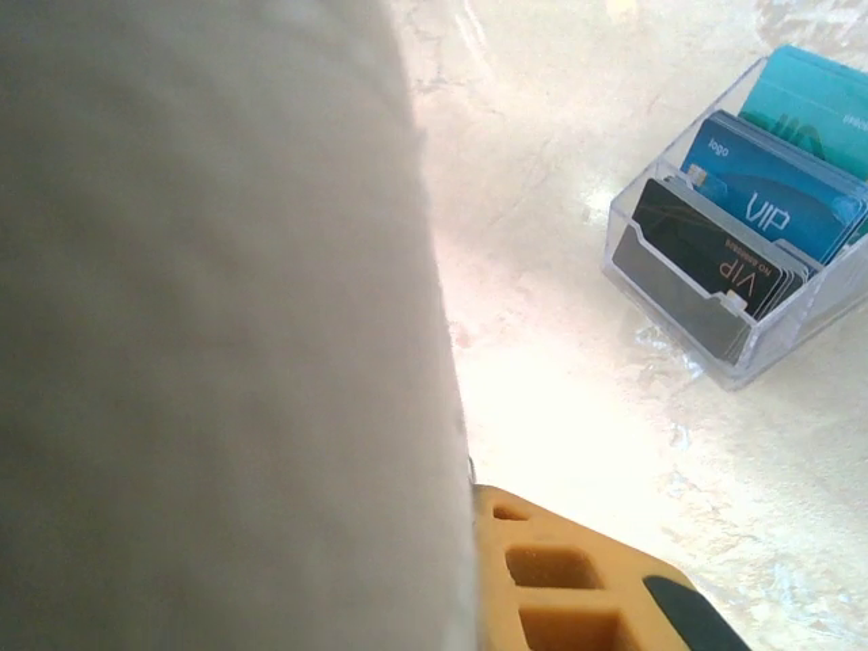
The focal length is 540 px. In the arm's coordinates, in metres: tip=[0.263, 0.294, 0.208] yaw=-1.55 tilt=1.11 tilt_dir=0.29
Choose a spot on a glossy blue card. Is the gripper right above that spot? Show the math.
Glossy blue card: at (796, 200)
Spot straight below the gripper: (637, 607)
Gap right in the image: about 0.107 m
Gap up in the image: about 0.150 m
Image right, in the arm's axes = (cos(yaw), sin(yaw)) = (cos(-1.55), sin(-1.55)) = (0.021, -1.000)
Image up, in the arm's axes = (-sin(yaw), cos(yaw)) = (1.000, 0.021)
Move = gap right * image right + gap up * image up = 0.107 * (0.021, -1.000) + 0.150 * (1.000, 0.021) = (0.152, -0.104) m
New position = tip + move = (0.263, 0.294) + (0.152, -0.104) = (0.415, 0.190) m
Distance to move = sqrt(0.152^2 + (-0.104)^2) = 0.184 m
Lined up (within 0.02 m)? 0.184 >= 0.02, so no
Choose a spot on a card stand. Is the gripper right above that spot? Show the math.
Card stand: at (737, 346)
Spot straight below the gripper: (637, 607)
Gap right in the image: about 0.069 m
Gap up in the image: about 0.102 m
Image right, in the arm's axes = (cos(yaw), sin(yaw)) = (cos(-1.55), sin(-1.55)) = (0.021, -1.000)
Image up, in the arm's axes = (-sin(yaw), cos(yaw)) = (1.000, 0.021)
Move = gap right * image right + gap up * image up = 0.069 * (0.021, -1.000) + 0.102 * (1.000, 0.021) = (0.103, -0.067) m
New position = tip + move = (0.263, 0.294) + (0.103, -0.067) = (0.366, 0.227) m
Distance to move = sqrt(0.103^2 + (-0.067)^2) = 0.123 m
Lined up (within 0.02 m)? 0.123 >= 0.02, so no
